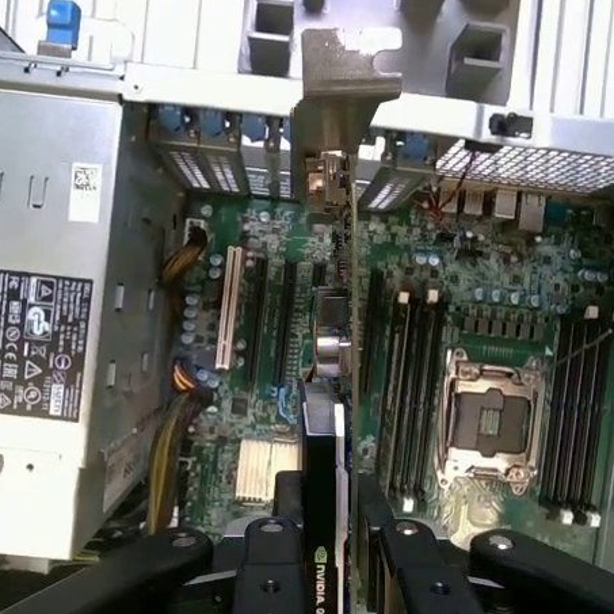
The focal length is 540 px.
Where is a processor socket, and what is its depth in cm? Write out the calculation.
Location: (488, 427)
Endpoints: (484, 478), (495, 365)
Size in the image = sqrt((495 - 484)**2 + (478 - 365)**2) = 114 px
Real size ~ 8.3 cm
Distance from the camera = focal length * real size / size in the image = 540 * 8.3 / 114 = 39.3 cm
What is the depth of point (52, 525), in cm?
24.5
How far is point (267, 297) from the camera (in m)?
0.383
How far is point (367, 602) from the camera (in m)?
0.121
